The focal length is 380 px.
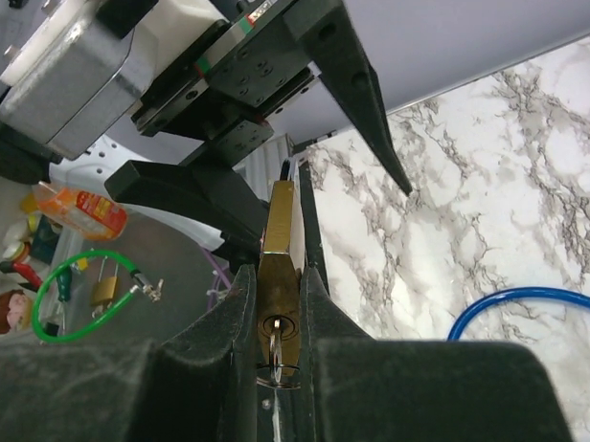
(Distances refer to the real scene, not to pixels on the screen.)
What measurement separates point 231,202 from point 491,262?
367 millimetres

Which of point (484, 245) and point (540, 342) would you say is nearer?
point (540, 342)

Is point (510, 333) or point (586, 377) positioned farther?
point (510, 333)

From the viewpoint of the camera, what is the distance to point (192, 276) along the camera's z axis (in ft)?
2.11

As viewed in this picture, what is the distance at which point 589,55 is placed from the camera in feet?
1.81

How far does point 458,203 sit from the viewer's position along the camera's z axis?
51.4 cm

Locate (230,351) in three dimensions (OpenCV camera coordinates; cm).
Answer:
(-1.2, 2.5, 7.0)

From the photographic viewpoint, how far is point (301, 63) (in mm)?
181

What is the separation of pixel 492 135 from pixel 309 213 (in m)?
0.30

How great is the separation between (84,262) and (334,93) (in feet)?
2.51

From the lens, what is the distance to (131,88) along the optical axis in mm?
118

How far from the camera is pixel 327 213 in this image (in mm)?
597

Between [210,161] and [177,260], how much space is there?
492 mm

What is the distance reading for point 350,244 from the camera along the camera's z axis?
1.804 feet

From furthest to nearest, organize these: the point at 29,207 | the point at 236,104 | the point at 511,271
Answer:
the point at 29,207, the point at 511,271, the point at 236,104

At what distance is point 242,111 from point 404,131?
0.48 meters

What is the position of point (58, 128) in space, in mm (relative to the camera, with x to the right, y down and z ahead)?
(-77, -30, 123)

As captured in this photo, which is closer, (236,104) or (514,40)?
(236,104)

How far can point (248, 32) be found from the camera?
0.481ft

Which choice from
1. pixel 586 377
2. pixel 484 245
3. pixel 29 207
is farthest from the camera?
pixel 29 207

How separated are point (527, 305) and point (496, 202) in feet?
0.47

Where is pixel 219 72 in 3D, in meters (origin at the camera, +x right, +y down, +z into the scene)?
(-0.031, -0.061, 0.156)

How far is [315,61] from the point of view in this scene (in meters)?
0.15
